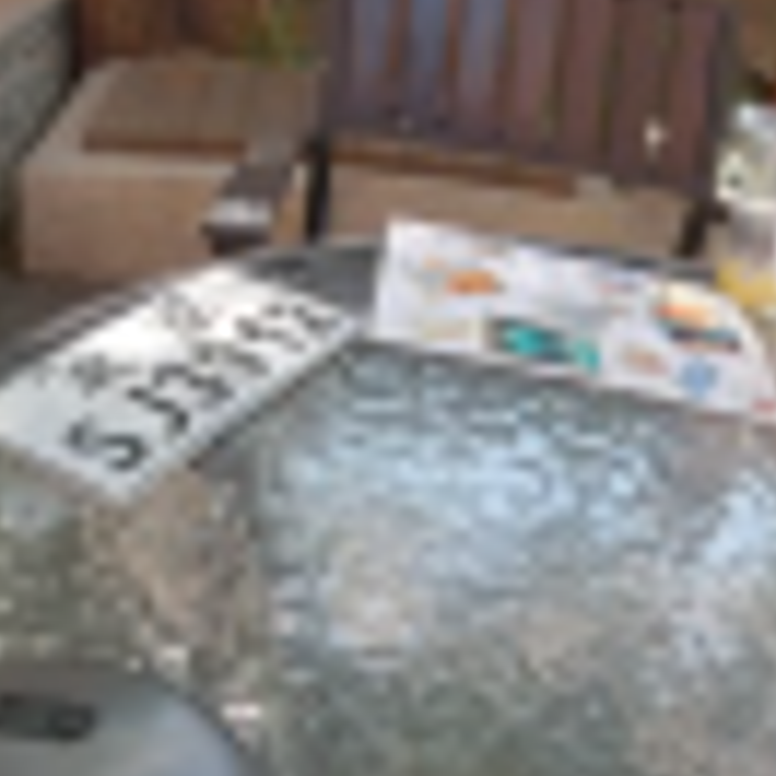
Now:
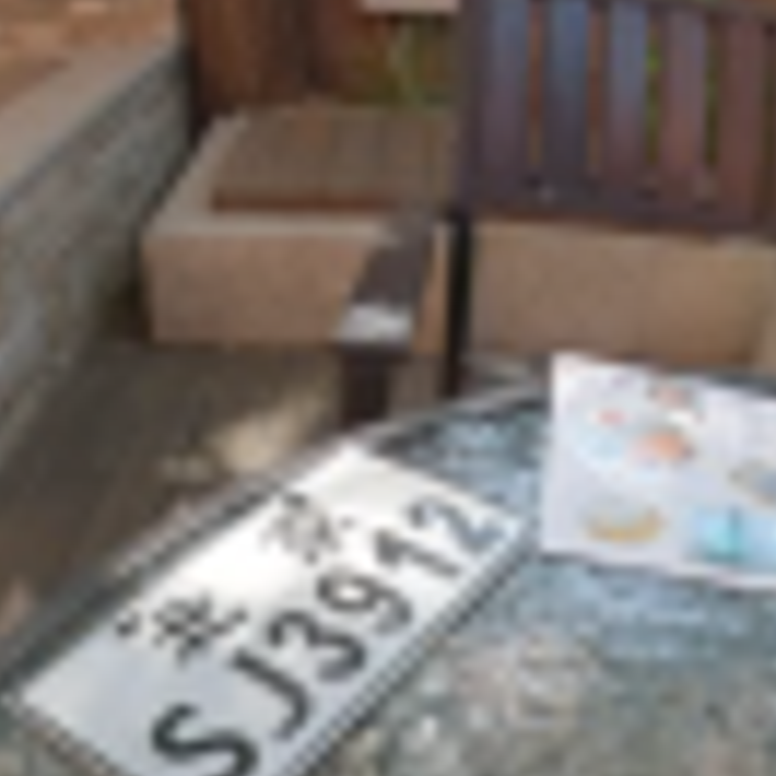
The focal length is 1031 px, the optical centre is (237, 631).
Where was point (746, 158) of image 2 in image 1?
[589, 105]
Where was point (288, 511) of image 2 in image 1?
[167, 305]
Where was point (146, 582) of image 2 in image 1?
[57, 347]
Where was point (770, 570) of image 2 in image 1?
[561, 363]
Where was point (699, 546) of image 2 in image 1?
[502, 344]
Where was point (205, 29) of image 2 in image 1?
out of view
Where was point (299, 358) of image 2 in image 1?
hidden
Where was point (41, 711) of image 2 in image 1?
out of view
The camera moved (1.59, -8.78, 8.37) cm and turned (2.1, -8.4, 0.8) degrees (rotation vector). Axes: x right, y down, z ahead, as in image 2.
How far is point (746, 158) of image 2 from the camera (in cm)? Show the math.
Match in image 1: (589, 105)
Lens distortion: too large to triangulate
Estimated depth ~ 87.6 cm
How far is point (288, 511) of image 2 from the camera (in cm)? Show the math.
Match in image 1: (167, 305)
Lens distortion: too large to triangulate
Estimated depth ~ 37.9 cm
